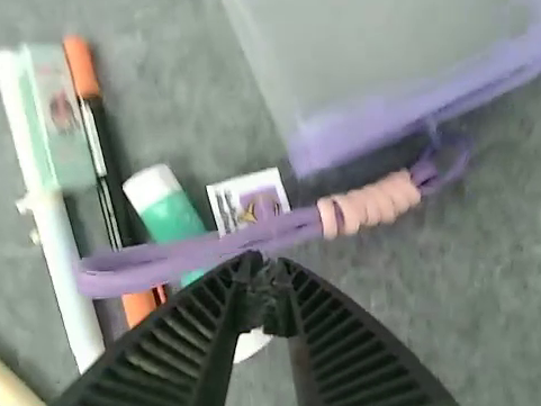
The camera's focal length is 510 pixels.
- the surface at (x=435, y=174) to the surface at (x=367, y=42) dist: 6.5 centimeters
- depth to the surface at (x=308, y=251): 20.8 centimeters
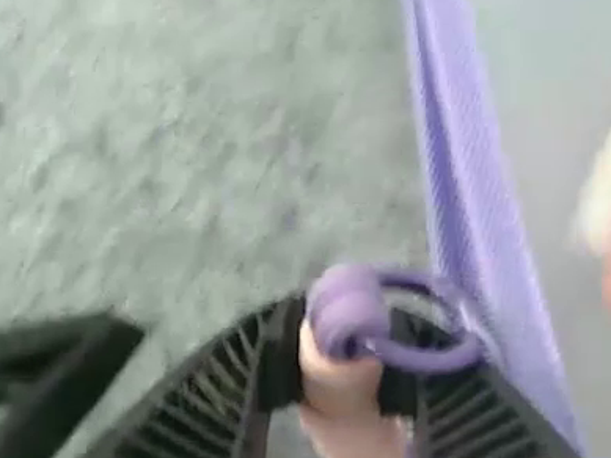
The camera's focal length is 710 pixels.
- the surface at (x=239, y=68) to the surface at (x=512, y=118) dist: 11.7 centimeters
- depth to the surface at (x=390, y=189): 23.5 centimeters
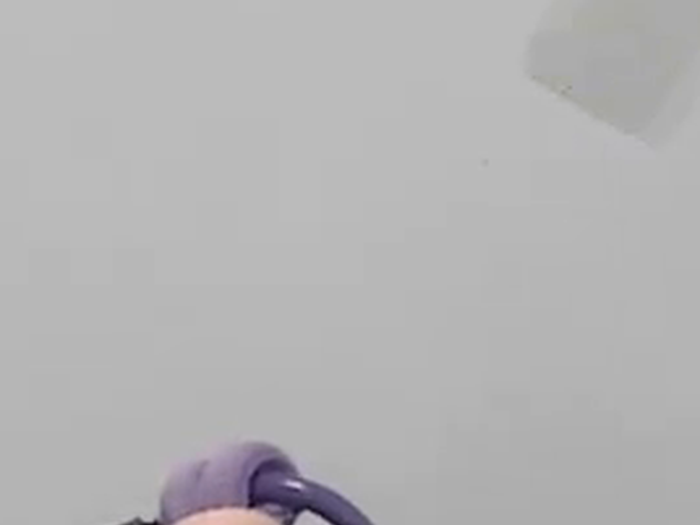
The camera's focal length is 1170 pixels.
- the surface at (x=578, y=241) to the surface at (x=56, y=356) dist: 23.2 centimeters
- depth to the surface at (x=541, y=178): 48.6 centimeters
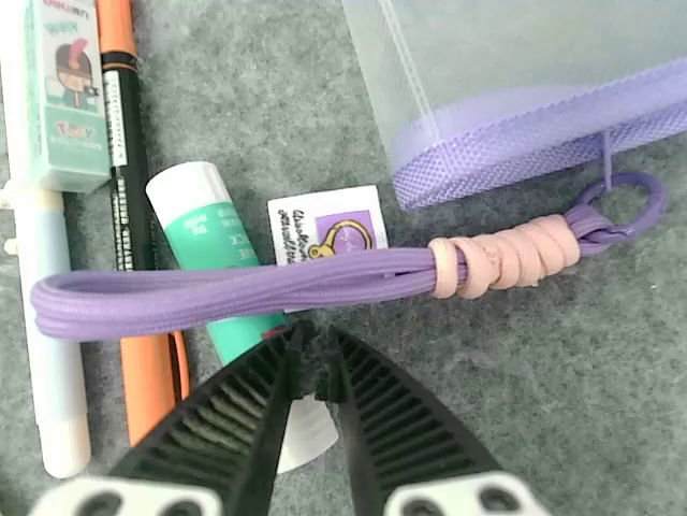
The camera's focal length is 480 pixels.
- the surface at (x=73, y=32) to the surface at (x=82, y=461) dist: 12.2 centimeters
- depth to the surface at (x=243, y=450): 8.8 centimeters
